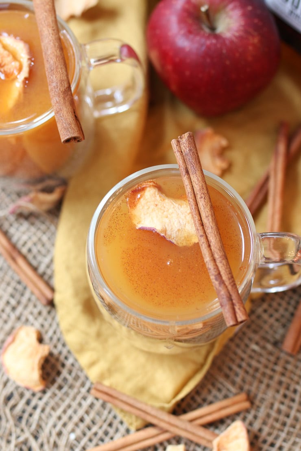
Q1. Would you mind estimating how wide the cinnamon stick at <208, 229> is? [mm] Roughly is fine.
A1. 9mm

Q2. In this image, is the glass mug handle at <120, 91> narrower than 13mm?
a: No b: Yes
A2. a

Q3. How wide must the gripper open to fit around the glass rim at <123, 188>?
a: 37mm b: 74mm c: 147mm
A3. b

Q4. How long is the cinnamon stick at <208, 229> in reality?
a: 82mm b: 45mm
A4. a

Q5. For this photo, is the glass mug handle at <120, 91> or the dried apple chip at <161, 213> closer to the camera?
a: the glass mug handle b: the dried apple chip
A5. b

Q6. Along the viewing direction, how far away is the cinnamon stick at <208, 229>?
a: 303mm b: 154mm c: 78mm
A6. a

Q7. Which one is closer to the lens, the glass rim at <123, 188> or the apple stem, in this image?
a: the glass rim b: the apple stem
A7. a

Q8. how long the dried apple chip at <161, 213> in real life
a: 36mm b: 26mm
A8. a

